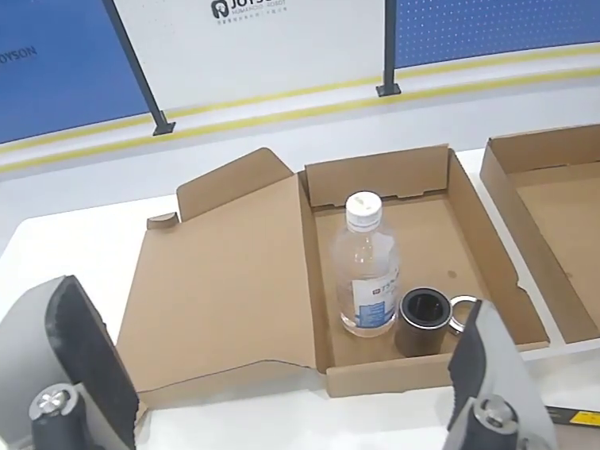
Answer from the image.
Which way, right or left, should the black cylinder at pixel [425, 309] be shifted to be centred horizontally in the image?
left
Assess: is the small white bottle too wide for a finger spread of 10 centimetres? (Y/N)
N.
